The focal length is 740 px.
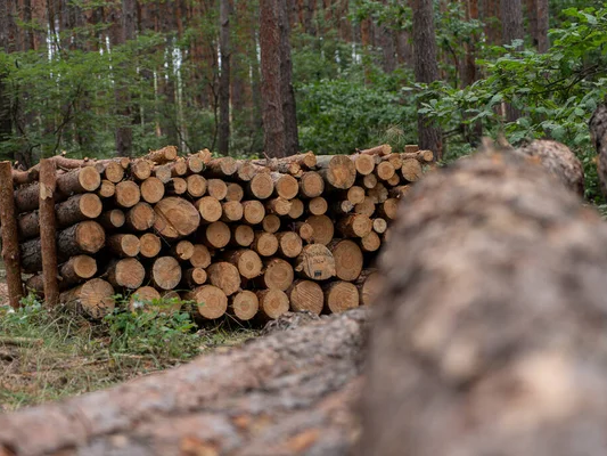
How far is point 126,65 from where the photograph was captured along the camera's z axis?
47.0 feet

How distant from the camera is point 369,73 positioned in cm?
1620

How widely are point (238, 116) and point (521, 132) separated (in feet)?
65.0

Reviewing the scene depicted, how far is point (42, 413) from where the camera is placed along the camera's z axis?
1.63m

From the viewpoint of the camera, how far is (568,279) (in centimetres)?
118

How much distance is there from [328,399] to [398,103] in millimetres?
12993

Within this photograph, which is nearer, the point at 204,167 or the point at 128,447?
the point at 128,447

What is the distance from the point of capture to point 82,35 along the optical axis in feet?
71.5

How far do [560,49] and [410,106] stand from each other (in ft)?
22.0

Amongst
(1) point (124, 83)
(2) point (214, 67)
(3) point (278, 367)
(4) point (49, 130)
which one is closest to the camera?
(3) point (278, 367)

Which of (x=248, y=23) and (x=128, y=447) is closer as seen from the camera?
(x=128, y=447)

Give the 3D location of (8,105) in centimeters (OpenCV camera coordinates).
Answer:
(-485, -201, 1213)

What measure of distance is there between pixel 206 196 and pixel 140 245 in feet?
2.67

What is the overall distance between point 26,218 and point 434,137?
236 inches

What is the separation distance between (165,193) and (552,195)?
578 cm

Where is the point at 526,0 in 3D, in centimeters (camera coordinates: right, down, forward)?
(742, -755, 2479)

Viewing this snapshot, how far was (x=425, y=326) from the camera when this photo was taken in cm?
114

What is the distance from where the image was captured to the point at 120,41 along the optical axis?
20.1 metres

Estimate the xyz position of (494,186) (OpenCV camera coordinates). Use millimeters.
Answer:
(386, -84, 1503)

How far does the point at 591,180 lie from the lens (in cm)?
818

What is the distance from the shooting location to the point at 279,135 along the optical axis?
40.0 ft

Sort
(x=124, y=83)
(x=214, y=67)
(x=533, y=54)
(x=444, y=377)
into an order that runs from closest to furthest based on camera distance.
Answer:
1. (x=444, y=377)
2. (x=533, y=54)
3. (x=124, y=83)
4. (x=214, y=67)
